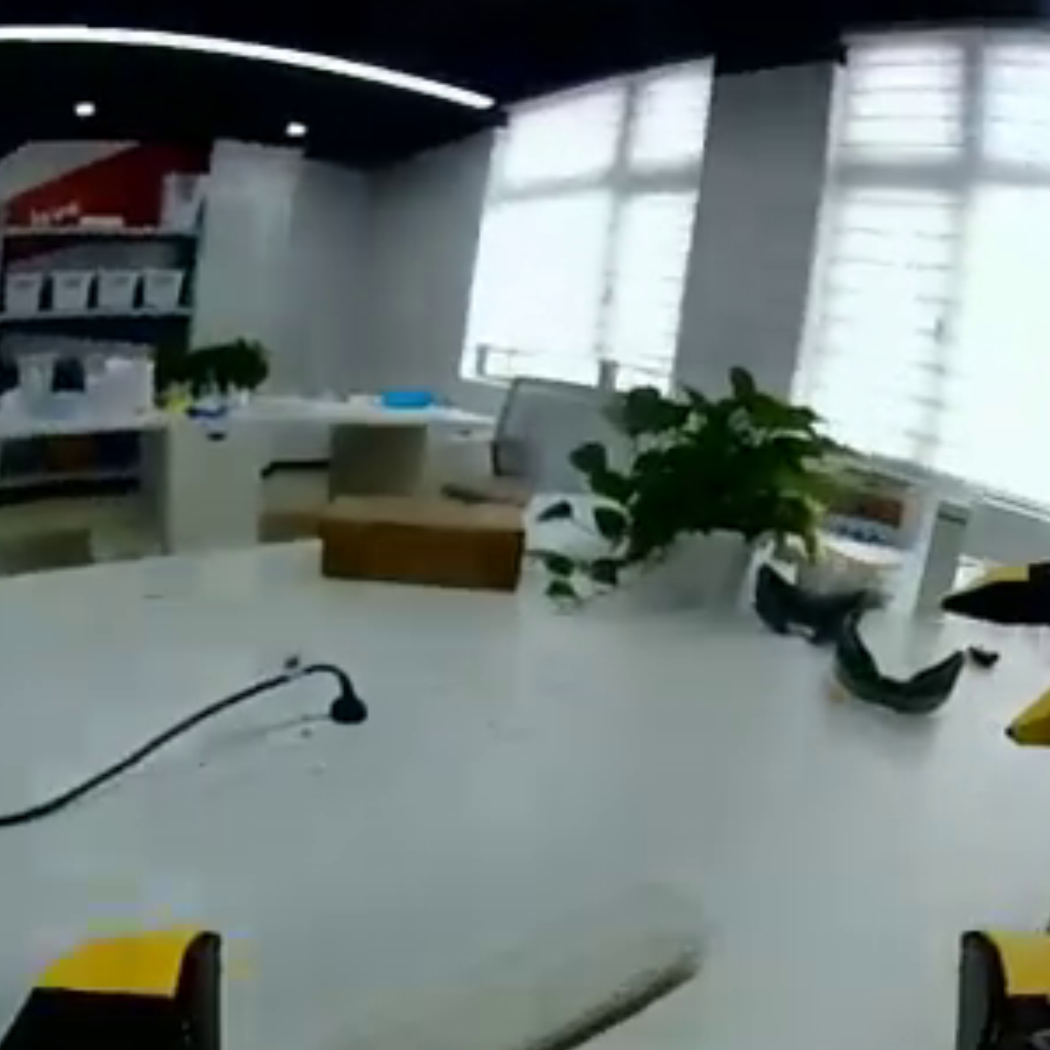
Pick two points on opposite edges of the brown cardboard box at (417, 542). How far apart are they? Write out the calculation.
Real span ≈ 30.0 cm
Opposite edges: (323, 542), (523, 542)
Apparent span = 523 − 323 = 200 px
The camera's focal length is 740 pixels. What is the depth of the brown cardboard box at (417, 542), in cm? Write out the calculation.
Depth = focal length × real span ÷ apparent span = 740 × 30.0 ÷ 200 = 111.0 cm
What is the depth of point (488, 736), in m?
0.687
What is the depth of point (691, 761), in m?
0.698
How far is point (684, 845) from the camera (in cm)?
56.5
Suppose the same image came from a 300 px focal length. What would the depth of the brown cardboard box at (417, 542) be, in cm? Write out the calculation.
Depth = focal length × real span ÷ apparent span = 300 × 30.0 ÷ 200 = 45.0 cm
